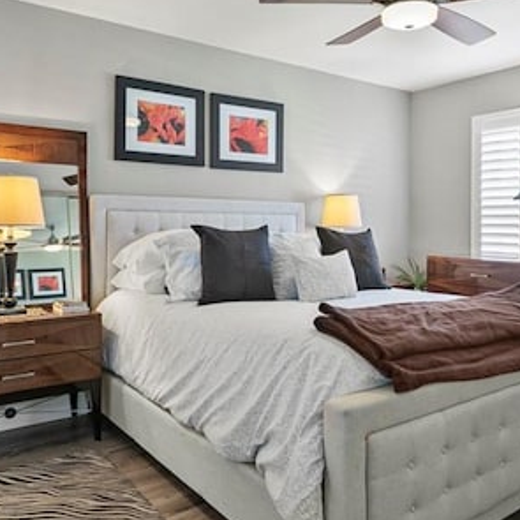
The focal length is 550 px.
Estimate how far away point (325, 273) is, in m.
3.13
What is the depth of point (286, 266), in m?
3.16
